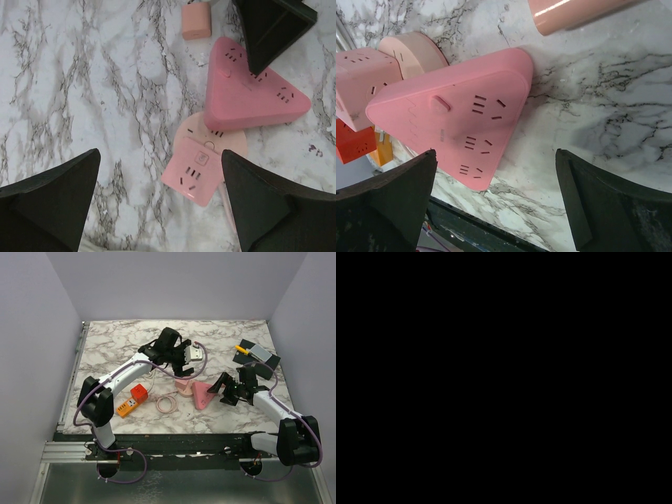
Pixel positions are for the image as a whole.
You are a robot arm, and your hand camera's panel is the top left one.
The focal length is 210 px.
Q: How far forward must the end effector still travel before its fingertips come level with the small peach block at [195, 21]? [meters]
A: Estimated 0.228 m.
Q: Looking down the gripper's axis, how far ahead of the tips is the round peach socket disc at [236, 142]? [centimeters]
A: Around 8.0 cm forward.
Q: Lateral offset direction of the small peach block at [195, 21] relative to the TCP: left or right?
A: Easy: right.
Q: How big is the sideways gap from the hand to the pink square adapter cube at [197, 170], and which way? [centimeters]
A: Should be 3.7 cm to the right.
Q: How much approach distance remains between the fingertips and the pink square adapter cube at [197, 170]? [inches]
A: 1.1 in ahead.
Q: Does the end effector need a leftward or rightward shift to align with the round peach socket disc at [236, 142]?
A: Confirmed: right.
